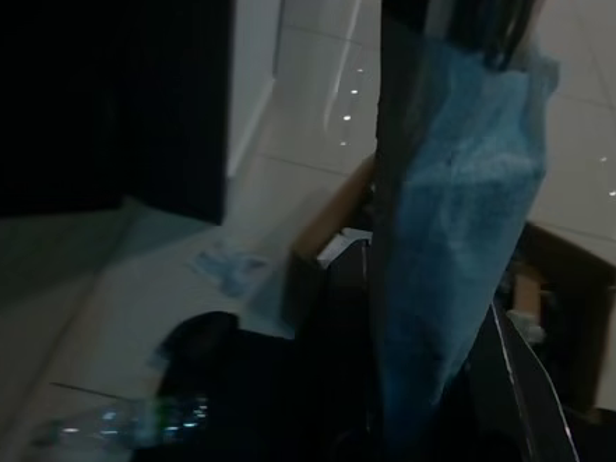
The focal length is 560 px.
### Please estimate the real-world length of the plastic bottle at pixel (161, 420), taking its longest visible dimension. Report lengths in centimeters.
21.5 cm

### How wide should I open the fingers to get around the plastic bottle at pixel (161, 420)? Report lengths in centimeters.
5.9 cm

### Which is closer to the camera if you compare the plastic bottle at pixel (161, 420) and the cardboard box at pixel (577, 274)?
the plastic bottle

